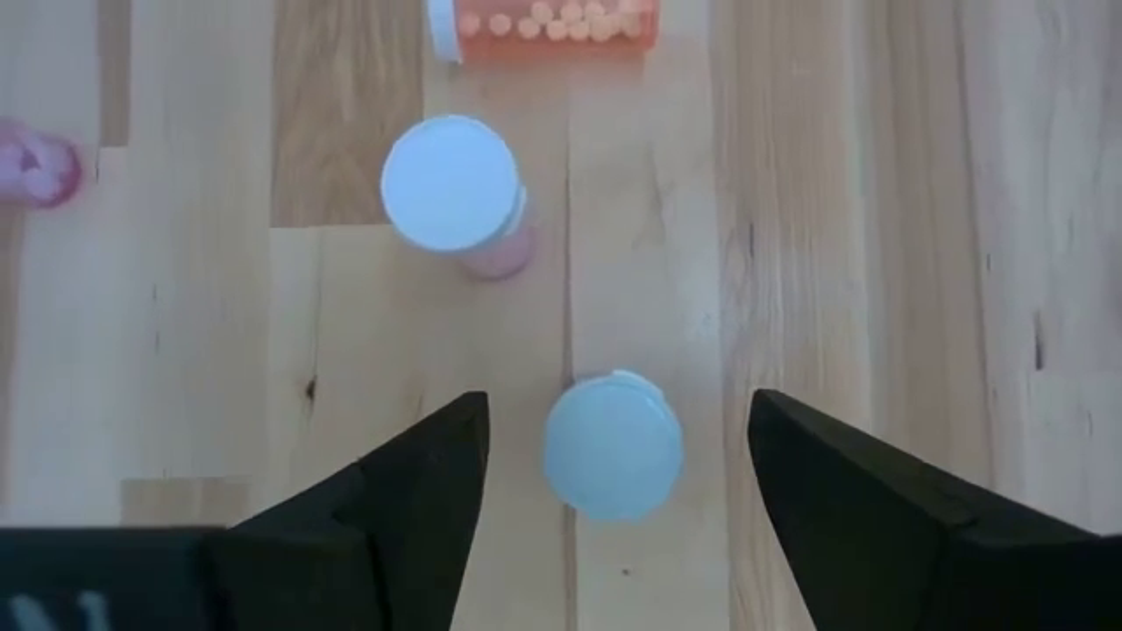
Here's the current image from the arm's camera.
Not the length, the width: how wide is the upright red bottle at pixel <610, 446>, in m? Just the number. 0.025
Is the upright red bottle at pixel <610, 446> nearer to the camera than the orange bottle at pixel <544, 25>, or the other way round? upright red bottle
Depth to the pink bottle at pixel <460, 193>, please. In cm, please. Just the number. 10.7
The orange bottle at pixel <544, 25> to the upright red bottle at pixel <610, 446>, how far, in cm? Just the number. 12.9
